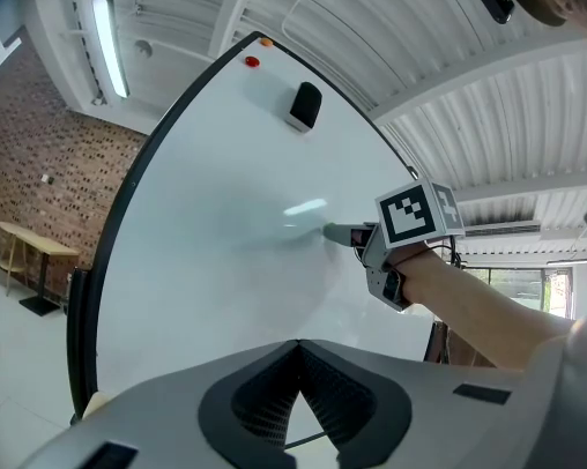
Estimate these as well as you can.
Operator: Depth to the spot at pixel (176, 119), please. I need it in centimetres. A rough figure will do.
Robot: I'd say 21 centimetres.
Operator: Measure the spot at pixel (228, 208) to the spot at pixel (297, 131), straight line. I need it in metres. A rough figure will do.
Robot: Somewhere around 0.21 metres.
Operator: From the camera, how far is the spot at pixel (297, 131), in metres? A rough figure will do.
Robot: 0.32 metres from the camera.
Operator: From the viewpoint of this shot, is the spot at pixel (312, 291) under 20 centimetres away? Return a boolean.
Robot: false
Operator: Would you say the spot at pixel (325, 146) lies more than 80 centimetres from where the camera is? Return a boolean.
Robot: false
